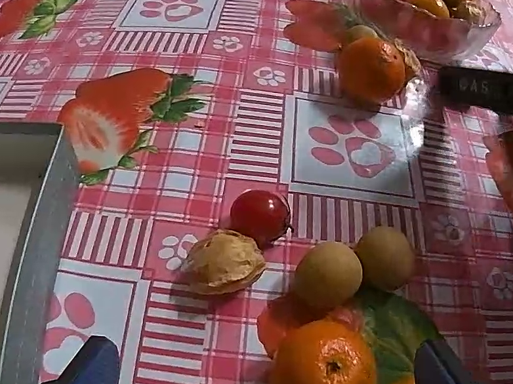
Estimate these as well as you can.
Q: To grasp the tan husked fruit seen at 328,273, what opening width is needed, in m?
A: 0.024 metres or so.
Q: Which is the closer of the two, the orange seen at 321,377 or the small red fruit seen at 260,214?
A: The orange is closer.
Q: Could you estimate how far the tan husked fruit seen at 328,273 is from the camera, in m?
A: Estimated at 0.151 metres.
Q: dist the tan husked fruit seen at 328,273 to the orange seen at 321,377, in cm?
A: Close to 4.2 centimetres.
